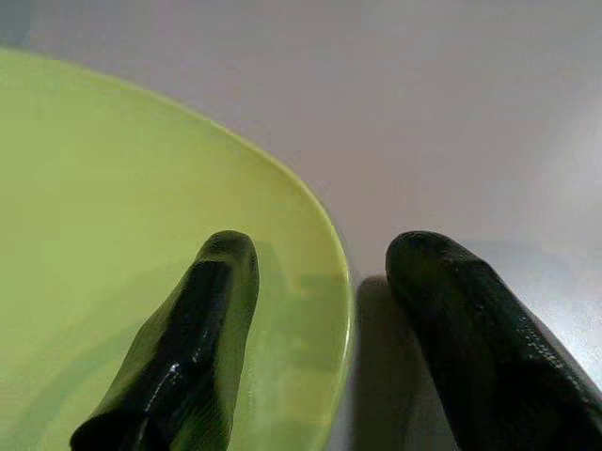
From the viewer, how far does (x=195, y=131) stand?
14.4cm

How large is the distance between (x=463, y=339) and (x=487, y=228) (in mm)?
59

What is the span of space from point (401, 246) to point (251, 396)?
0.05 m

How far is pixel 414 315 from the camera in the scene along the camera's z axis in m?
0.09

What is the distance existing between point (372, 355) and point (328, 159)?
68mm

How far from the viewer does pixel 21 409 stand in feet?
0.30

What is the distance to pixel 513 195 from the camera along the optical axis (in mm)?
122

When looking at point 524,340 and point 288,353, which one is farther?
point 288,353

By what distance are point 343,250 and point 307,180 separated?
0.03 meters

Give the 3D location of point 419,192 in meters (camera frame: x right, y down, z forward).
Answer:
(0.038, -0.010, 0.124)

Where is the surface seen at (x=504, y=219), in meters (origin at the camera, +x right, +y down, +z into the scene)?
(0.062, -0.001, 0.117)

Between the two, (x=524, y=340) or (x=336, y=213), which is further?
(x=336, y=213)

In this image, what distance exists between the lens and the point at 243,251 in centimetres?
8.9

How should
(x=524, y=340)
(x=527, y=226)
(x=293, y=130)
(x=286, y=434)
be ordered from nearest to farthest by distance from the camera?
(x=524, y=340)
(x=286, y=434)
(x=527, y=226)
(x=293, y=130)

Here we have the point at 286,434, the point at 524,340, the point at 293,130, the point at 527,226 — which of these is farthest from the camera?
the point at 293,130

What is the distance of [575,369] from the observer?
0.06 metres

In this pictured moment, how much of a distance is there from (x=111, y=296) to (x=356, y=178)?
0.270ft

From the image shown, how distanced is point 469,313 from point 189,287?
1.98 inches

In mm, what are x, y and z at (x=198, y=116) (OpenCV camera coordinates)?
(-41, -41, 150)

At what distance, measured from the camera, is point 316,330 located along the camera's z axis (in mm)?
93

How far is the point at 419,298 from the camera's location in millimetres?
83

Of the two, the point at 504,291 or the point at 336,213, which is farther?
the point at 336,213

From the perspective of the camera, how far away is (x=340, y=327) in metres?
0.09
